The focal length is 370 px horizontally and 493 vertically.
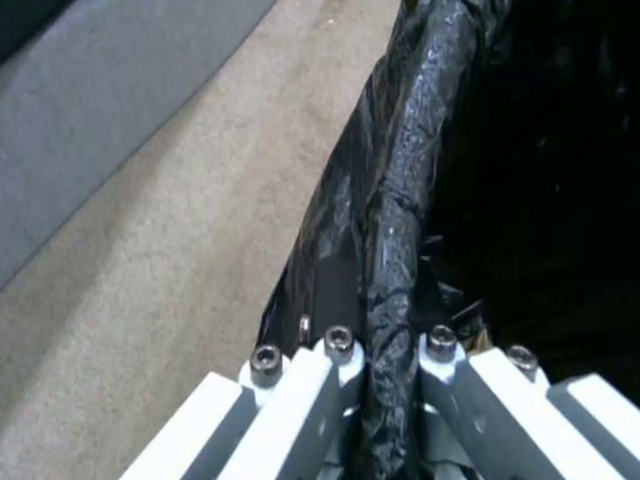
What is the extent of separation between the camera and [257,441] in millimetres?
67

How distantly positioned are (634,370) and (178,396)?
0.403m

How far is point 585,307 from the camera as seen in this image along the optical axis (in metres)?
0.221

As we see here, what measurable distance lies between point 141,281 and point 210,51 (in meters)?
0.318

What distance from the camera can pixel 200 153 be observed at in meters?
0.566

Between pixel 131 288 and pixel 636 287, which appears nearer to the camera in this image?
pixel 636 287

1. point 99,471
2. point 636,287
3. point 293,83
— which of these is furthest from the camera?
point 293,83

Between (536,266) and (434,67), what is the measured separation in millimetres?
163

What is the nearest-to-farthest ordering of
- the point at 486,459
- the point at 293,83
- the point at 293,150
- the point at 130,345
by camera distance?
the point at 486,459 < the point at 130,345 < the point at 293,150 < the point at 293,83

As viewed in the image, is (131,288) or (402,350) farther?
(131,288)

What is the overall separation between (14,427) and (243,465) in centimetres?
45.9

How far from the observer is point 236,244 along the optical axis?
1.625 ft

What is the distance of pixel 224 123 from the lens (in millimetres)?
597

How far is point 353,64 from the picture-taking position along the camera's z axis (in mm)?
677

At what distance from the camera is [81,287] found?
45.7cm

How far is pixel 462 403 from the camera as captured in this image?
8.3cm

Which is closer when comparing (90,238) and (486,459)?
(486,459)

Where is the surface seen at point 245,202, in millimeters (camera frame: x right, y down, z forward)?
(-106, -40, 527)

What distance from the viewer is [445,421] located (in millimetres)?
89

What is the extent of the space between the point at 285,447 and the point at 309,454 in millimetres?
11

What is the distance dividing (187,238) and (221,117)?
7.19 inches

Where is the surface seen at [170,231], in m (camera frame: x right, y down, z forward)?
(-0.202, -0.008, 0.500)

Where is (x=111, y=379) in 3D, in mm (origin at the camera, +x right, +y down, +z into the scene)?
(-232, 117, 410)
